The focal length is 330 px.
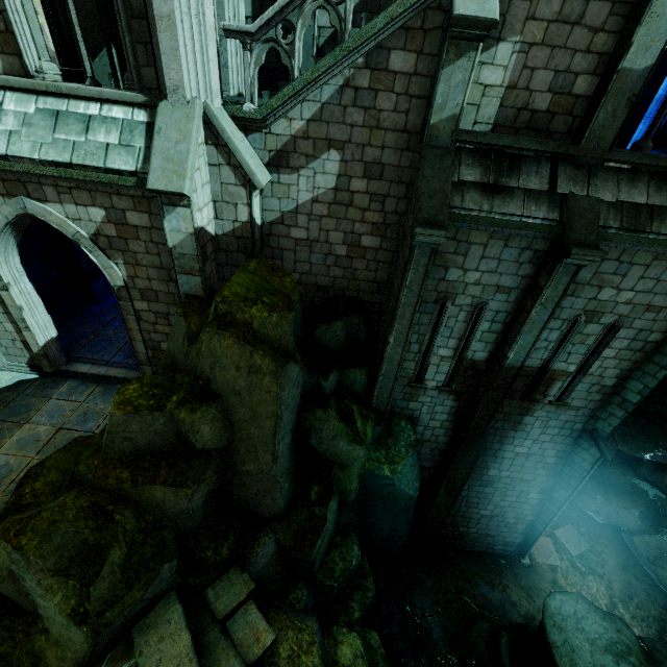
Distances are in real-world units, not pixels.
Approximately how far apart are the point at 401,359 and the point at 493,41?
22.3ft

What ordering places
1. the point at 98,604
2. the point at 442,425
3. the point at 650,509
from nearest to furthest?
1. the point at 98,604
2. the point at 442,425
3. the point at 650,509

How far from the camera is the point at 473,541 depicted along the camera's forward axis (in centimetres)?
1432

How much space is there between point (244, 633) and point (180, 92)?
33.5 feet

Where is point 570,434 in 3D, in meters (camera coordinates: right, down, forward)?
(7.79, 3.30, 10.95)

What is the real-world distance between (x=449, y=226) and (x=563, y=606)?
34.1 ft

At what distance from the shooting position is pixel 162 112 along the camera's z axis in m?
6.32

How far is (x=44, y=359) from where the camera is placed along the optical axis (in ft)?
33.0

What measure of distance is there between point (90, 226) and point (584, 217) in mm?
10646

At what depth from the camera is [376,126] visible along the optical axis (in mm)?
7160

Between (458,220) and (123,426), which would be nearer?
(123,426)

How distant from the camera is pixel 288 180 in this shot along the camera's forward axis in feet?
26.0

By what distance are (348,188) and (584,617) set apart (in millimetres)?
12557

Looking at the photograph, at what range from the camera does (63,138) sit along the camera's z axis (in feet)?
21.4

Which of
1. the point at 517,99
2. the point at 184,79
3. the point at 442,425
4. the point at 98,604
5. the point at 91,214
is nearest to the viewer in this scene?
the point at 98,604

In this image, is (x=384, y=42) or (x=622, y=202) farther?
(x=622, y=202)

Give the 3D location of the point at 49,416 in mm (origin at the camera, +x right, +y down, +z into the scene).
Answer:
(-7877, 2298, 9250)

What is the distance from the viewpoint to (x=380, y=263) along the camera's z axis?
9.01 m

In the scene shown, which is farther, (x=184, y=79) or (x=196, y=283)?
(x=196, y=283)

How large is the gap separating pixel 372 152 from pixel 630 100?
15.9 feet

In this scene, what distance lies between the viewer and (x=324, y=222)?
8461 mm

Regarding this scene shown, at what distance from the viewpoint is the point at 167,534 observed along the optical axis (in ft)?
20.2

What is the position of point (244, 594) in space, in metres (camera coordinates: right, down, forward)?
(-1.76, 5.16, 6.60)
